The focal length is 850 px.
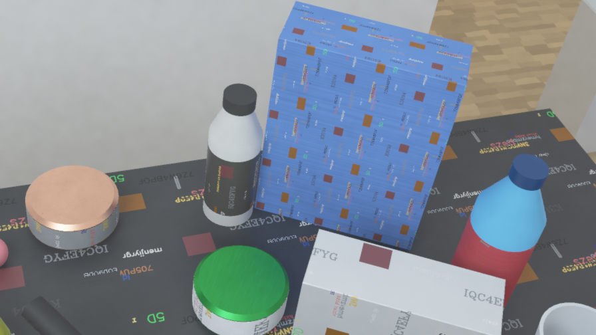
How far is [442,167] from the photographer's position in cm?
94.7

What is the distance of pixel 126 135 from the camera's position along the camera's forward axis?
49.90 inches

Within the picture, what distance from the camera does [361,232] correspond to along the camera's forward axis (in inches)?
33.52

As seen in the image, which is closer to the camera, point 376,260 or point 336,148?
point 376,260

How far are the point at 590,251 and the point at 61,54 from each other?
0.703 m

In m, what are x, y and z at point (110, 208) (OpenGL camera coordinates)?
(-0.175, -0.038, -0.795)

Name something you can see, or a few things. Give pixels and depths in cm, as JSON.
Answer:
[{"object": "box", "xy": [358, 122], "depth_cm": 75.9}, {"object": "can", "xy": [240, 291], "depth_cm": 74.5}, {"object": "bottle", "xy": [505, 224], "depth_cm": 71.0}]

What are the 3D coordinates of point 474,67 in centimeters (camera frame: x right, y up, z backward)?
(54.5, 30.9, -263.4)

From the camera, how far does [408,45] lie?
73.6 cm

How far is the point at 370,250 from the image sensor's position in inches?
28.41

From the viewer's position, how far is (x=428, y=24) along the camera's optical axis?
1.318m

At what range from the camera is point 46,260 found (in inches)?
30.87

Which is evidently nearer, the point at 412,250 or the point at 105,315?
the point at 105,315

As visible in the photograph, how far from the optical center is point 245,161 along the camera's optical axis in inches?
30.91

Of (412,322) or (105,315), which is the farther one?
(105,315)

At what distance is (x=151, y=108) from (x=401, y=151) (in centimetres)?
57.2

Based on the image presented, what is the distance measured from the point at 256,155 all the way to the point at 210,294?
0.138 m

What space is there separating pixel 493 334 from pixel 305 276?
15.6 centimetres
